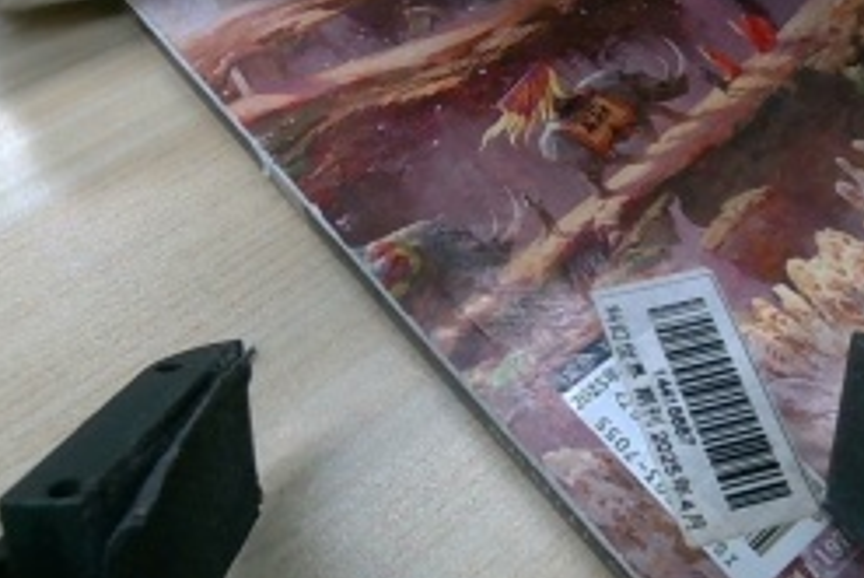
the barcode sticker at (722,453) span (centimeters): 4
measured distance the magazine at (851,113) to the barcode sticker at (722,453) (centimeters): 7
